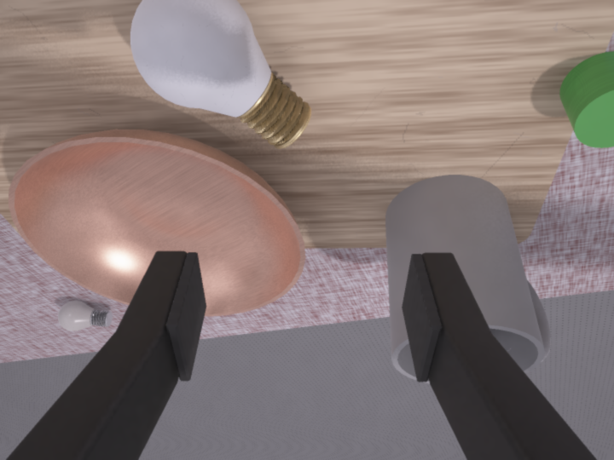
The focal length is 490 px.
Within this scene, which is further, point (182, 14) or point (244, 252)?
point (244, 252)

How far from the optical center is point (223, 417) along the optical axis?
108.65 inches

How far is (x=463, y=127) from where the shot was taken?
0.253 meters

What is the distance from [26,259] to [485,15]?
360mm

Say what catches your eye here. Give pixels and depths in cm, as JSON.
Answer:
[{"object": "bowl", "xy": [153, 209], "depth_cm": 31.5}, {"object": "bulb", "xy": [214, 66], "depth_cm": 18.2}, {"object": "mug", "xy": [480, 254], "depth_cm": 24.5}, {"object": "cylinder", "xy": [591, 100], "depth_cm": 20.6}]

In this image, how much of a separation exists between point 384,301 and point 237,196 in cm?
16.3

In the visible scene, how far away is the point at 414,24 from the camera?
211 millimetres

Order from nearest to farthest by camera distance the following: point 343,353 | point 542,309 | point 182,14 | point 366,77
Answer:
point 182,14, point 366,77, point 542,309, point 343,353

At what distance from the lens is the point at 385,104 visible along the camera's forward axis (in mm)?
245

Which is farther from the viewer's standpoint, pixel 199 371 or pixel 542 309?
pixel 199 371

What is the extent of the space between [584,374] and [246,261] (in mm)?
2117

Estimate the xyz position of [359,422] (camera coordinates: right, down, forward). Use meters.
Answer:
(0.287, 1.057, 2.675)

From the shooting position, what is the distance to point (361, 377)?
7.151 ft

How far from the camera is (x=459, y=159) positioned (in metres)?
0.270

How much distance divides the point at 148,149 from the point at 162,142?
0.058 metres

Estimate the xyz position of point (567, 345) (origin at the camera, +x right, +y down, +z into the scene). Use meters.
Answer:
(0.966, 0.429, 1.813)

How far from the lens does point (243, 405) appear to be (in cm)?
257.9

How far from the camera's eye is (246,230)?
0.323m
